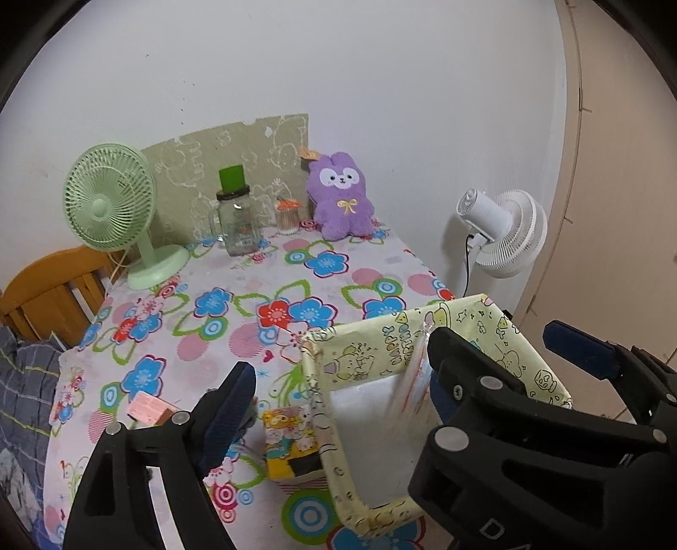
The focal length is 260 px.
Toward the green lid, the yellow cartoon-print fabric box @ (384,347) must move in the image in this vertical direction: up.
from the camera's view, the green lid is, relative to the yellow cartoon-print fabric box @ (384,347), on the left.
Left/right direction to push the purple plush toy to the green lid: left.
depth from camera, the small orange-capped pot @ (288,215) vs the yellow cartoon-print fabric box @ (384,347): farther
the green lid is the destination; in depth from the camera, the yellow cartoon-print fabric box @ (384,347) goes farther
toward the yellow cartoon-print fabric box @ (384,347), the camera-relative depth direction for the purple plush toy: closer
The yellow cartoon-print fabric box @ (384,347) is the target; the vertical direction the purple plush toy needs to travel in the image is down.
